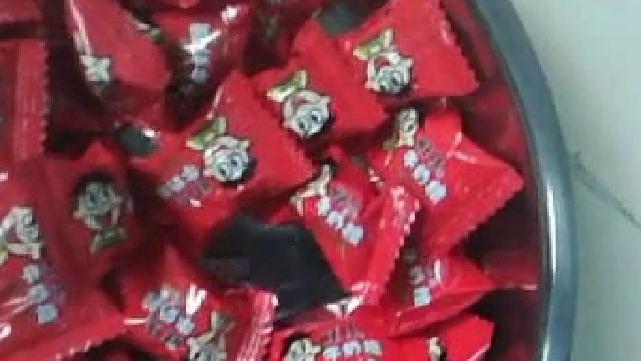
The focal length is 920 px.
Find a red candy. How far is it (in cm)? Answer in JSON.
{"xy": [427, 156], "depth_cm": 21.6}
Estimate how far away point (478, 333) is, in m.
0.223
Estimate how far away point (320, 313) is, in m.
0.229
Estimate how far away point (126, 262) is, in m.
0.221
